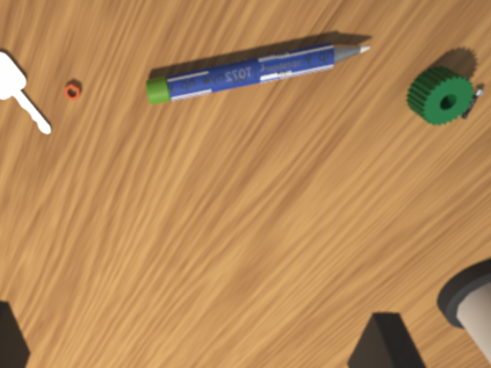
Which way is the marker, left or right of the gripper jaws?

right

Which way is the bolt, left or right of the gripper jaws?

right

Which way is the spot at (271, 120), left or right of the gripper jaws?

right

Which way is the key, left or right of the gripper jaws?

left

